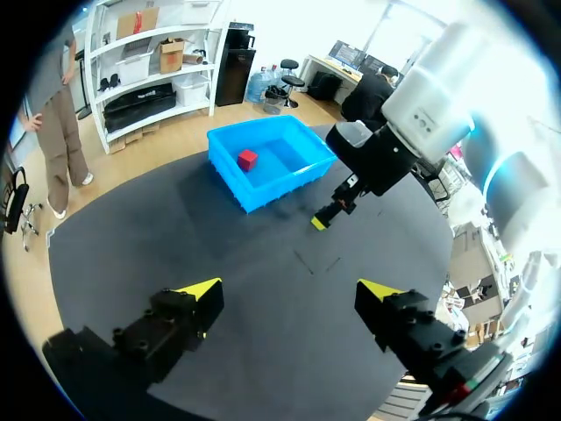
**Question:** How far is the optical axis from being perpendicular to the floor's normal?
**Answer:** 54 degrees

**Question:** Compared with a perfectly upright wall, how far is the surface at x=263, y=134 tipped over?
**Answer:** 5 degrees

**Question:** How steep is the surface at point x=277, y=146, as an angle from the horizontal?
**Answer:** 3 degrees

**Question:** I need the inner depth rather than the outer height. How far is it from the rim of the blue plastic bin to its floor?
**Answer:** 6.8 centimetres

